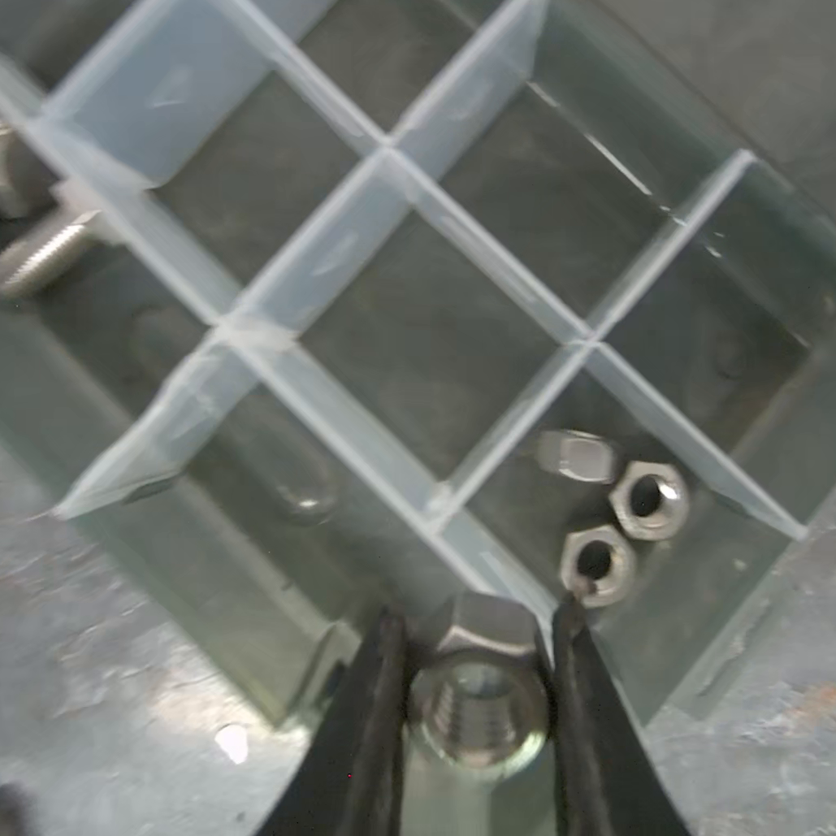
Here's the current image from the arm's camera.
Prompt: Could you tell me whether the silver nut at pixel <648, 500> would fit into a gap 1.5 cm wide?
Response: nope

